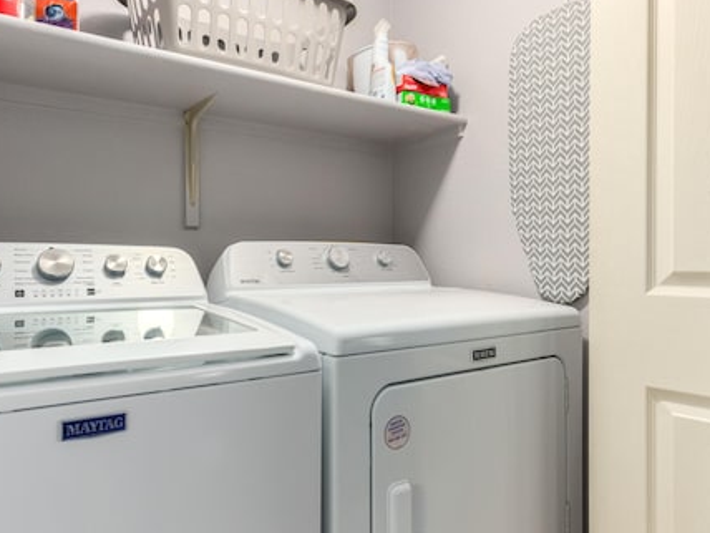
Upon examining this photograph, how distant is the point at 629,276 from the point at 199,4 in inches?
49.0

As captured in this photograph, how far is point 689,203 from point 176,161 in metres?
1.40

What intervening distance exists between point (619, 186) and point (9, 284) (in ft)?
4.65

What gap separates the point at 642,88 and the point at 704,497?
84 centimetres

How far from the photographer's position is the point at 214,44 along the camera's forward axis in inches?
54.2

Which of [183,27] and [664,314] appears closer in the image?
[664,314]

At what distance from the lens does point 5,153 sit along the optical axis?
1.39 m

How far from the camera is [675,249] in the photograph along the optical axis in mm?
1088

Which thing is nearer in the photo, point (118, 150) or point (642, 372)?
point (642, 372)

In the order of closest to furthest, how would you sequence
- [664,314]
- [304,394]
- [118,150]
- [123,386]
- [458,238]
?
[123,386], [304,394], [664,314], [118,150], [458,238]

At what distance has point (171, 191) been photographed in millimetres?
1655

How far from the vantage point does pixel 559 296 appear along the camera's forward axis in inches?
61.6

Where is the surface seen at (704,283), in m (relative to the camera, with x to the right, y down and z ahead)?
(0.68, 0.03, 1.06)

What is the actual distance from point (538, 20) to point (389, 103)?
0.51 meters

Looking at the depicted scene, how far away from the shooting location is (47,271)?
3.98 ft

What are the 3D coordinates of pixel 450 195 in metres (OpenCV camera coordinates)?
(0.35, -0.26, 1.94)

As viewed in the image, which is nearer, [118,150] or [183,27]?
[183,27]

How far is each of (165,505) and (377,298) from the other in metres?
0.83

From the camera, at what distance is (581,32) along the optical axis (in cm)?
151

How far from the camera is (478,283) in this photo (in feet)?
6.03

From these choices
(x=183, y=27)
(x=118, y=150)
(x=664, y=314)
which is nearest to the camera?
(x=664, y=314)

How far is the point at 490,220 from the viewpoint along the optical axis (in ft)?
5.91

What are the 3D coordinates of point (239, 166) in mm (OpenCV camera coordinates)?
(-408, -348, 1783)
